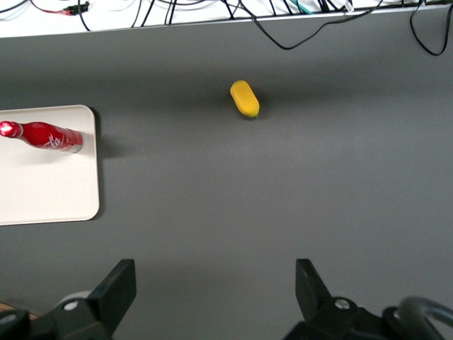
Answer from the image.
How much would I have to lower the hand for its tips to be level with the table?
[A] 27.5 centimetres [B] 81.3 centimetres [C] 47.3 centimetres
C
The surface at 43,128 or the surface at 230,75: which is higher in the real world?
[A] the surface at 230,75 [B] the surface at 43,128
B
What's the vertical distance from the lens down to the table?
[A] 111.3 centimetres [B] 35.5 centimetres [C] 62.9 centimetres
C
